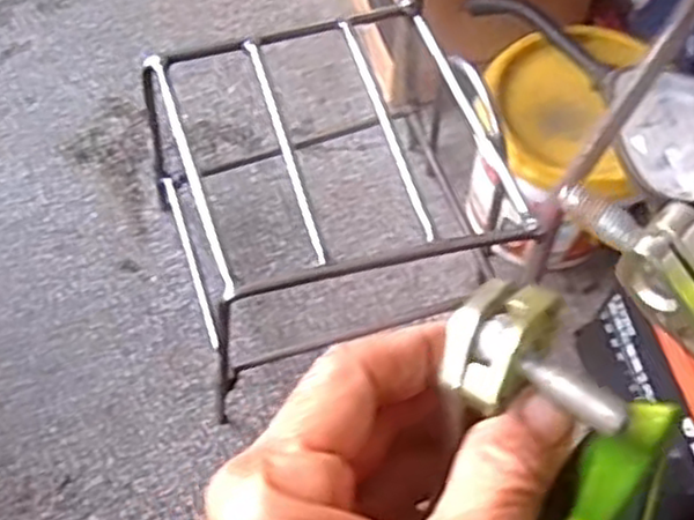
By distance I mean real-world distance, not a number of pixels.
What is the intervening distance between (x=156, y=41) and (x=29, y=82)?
156 millimetres

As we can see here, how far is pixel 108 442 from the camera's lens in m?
0.723

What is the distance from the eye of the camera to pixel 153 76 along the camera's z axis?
2.223 ft

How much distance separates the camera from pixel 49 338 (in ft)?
2.503

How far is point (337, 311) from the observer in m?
0.800

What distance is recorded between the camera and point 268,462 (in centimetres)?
18.0

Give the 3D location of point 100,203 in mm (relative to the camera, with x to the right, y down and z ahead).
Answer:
(-260, -59, 845)

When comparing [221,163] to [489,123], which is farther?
[221,163]

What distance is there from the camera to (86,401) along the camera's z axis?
29.04 inches

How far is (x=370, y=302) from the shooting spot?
0.810 metres

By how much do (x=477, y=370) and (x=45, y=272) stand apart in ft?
2.248

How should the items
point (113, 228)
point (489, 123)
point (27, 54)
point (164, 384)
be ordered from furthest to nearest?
point (27, 54)
point (113, 228)
point (164, 384)
point (489, 123)

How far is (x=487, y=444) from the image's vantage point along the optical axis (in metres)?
0.196

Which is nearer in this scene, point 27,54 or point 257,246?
point 257,246

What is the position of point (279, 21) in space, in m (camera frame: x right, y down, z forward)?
(-0.082, -0.287, 0.982)

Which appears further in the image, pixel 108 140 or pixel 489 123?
pixel 108 140

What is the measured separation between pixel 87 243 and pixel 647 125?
1.742ft

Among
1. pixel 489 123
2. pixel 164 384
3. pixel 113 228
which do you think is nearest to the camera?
pixel 489 123

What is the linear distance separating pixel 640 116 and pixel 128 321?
0.487 m

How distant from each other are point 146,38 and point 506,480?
87.5cm

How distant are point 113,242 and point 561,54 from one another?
463 millimetres

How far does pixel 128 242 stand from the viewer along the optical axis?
0.824 meters

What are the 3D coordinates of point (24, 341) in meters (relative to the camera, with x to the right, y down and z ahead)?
(-0.308, 0.078, 0.761)
